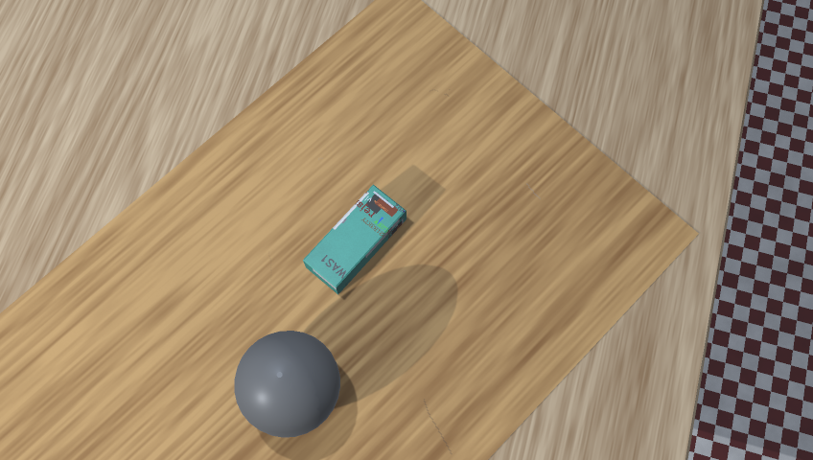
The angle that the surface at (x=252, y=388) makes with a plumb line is 56°.
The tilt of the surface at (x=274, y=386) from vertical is 78°.
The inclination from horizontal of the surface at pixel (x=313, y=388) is 38°.
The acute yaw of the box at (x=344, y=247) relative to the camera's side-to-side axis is 50°.
